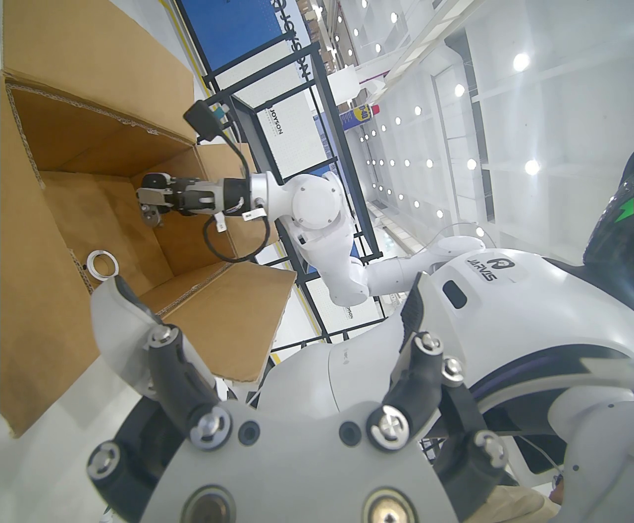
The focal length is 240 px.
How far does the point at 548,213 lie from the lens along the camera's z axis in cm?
364.9

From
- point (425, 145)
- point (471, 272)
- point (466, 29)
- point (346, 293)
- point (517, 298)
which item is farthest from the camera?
point (425, 145)

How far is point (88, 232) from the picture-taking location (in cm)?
34.3

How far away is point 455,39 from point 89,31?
5891 millimetres

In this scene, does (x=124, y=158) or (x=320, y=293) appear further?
(x=320, y=293)

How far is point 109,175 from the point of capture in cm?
41.1

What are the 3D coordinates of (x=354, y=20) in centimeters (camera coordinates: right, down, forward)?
(103.9, -491.0, 440.8)

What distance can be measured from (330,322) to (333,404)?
3.49 metres

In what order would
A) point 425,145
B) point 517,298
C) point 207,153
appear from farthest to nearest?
point 425,145 > point 207,153 > point 517,298

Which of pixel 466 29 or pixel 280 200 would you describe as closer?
pixel 280 200

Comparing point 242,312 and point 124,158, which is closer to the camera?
point 242,312

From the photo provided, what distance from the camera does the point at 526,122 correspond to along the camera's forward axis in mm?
3433

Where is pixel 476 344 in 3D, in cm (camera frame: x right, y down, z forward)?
(22.8, 10.4, 30.1)

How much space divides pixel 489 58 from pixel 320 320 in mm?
5033

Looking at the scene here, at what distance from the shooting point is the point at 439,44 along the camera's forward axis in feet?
12.85

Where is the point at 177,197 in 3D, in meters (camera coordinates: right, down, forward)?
(-0.165, -0.089, 0.306)

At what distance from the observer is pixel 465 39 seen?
3.63m

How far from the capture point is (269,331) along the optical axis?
26.4 cm

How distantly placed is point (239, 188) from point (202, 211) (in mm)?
62

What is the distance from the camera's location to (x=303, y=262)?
110.8 centimetres

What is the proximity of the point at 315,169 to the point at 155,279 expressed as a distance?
9.599 ft

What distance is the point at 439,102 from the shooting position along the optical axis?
4541 millimetres

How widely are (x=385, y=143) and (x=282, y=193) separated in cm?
689.3
